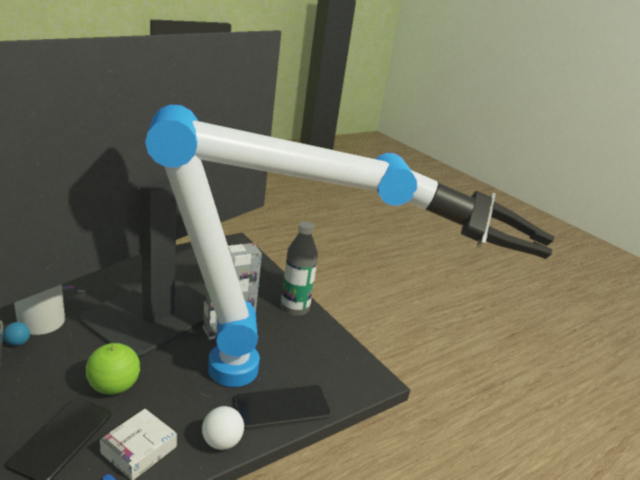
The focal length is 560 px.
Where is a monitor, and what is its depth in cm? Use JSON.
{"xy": [106, 172], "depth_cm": 86.6}
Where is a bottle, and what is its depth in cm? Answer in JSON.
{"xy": [299, 272], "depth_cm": 109.8}
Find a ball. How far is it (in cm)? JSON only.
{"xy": [16, 333], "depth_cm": 93.8}
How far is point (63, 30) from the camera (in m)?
2.930
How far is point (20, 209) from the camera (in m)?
0.775
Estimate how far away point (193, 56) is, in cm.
91.5
